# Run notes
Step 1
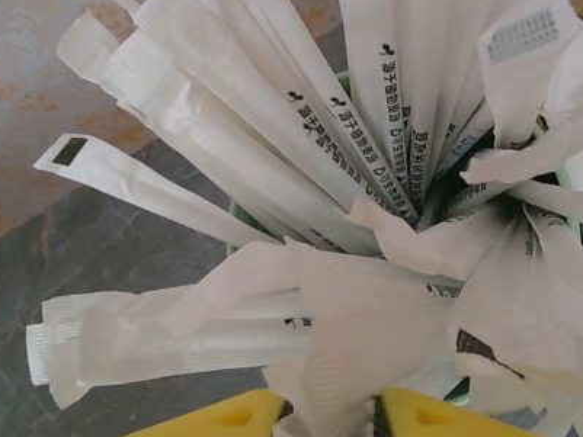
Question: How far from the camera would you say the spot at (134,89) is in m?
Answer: 0.135

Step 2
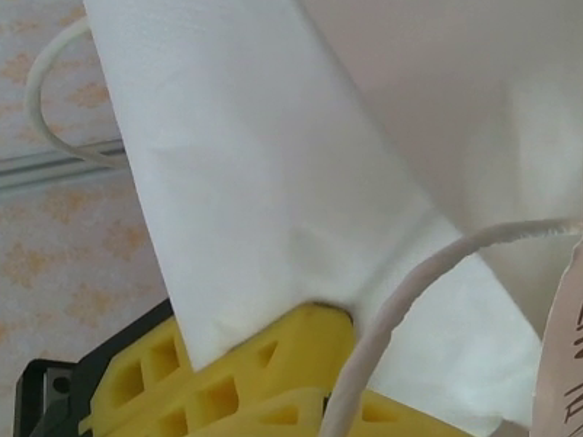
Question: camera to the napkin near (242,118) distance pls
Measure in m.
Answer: 0.103

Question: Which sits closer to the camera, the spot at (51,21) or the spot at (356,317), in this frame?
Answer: spot at (356,317)

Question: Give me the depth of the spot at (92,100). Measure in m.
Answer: 0.679

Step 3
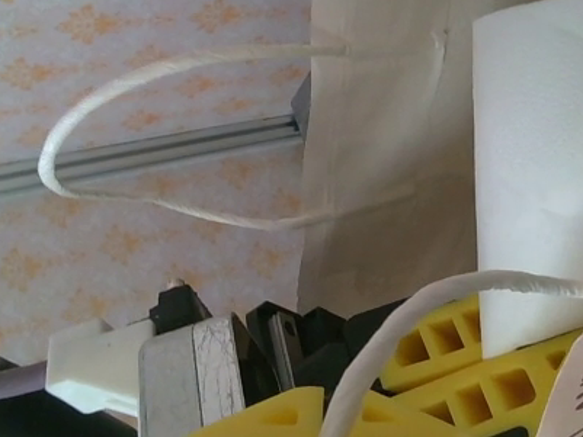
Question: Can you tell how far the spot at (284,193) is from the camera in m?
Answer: 0.888

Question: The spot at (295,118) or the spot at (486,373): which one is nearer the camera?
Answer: spot at (486,373)

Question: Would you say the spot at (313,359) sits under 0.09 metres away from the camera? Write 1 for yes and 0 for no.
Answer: 0

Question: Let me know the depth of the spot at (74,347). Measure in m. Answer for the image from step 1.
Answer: 0.142

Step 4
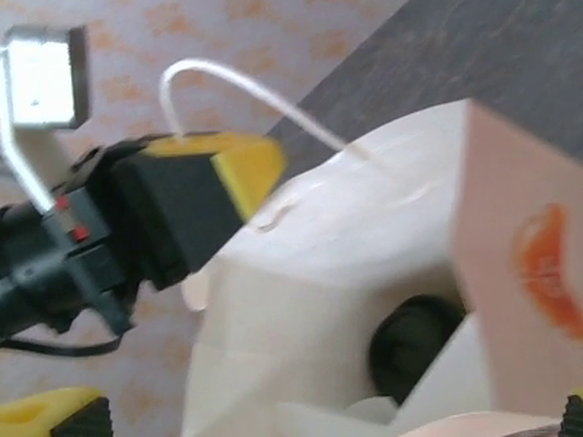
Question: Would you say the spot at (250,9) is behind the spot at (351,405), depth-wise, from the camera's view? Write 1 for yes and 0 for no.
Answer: 1

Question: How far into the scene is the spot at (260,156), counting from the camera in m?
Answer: 0.271

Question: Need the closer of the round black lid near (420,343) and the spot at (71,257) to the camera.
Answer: spot at (71,257)

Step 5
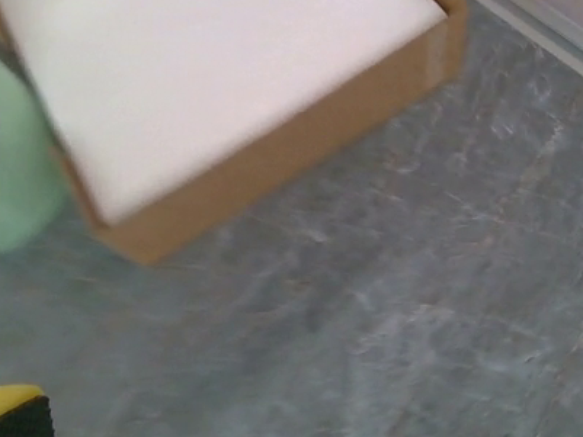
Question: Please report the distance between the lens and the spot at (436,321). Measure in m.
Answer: 0.272

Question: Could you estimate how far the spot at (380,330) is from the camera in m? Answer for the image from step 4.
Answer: 0.402

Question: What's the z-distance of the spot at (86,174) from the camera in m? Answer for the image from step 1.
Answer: 0.152

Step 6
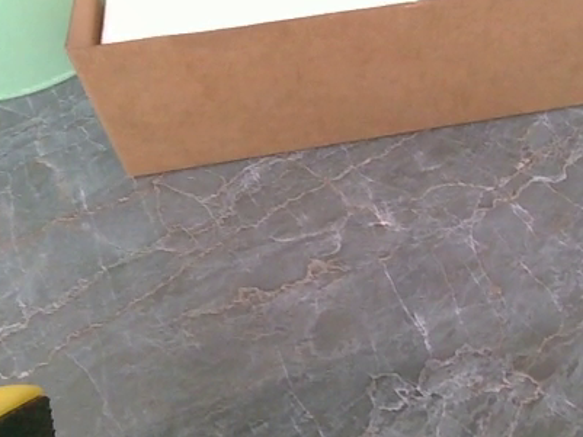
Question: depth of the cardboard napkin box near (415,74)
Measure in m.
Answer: 0.189

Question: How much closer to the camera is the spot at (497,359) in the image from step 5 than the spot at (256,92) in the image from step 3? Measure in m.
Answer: 0.522

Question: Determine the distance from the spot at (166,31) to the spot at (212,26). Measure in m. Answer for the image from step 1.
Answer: 0.011

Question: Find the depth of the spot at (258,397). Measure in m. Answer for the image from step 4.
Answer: 0.341

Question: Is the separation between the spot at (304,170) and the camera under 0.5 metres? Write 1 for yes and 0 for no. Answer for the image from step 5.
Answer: 1

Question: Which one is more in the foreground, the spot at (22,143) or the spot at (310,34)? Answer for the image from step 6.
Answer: spot at (310,34)

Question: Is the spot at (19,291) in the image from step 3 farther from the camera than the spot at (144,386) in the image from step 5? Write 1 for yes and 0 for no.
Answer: 1

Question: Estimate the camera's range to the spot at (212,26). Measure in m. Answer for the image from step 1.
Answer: 0.131

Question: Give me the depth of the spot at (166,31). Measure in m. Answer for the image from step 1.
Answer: 0.129

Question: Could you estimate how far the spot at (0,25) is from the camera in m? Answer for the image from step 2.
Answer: 0.507

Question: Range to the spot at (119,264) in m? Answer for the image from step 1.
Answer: 0.409

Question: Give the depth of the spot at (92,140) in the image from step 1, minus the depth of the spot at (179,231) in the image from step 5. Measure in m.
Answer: -0.145

